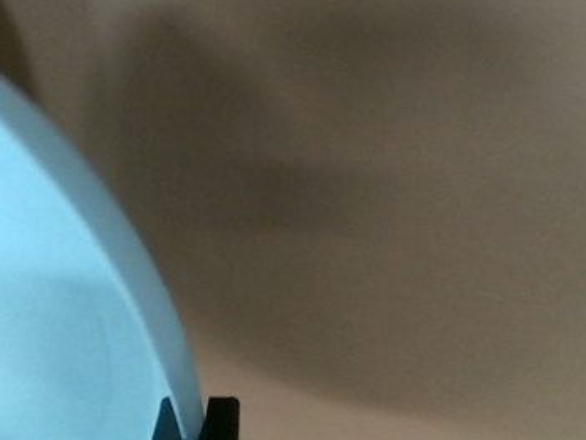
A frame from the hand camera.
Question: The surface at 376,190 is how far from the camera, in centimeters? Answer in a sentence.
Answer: In this image, the depth of the surface at 376,190 is roughly 24.6 centimeters.

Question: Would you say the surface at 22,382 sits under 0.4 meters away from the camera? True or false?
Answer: True.

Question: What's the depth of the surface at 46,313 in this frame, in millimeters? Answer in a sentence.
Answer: From the viewpoint of this photo, the surface at 46,313 is 171 millimeters away.

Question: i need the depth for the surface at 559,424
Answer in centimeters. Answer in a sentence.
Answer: In camera coordinates, the surface at 559,424 has a depth of 27.0 centimeters.

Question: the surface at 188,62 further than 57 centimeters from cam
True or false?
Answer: False.

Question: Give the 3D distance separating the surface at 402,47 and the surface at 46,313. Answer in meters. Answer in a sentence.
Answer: A string stretched from the surface at 402,47 to the surface at 46,313 would measure 0.138 meters.

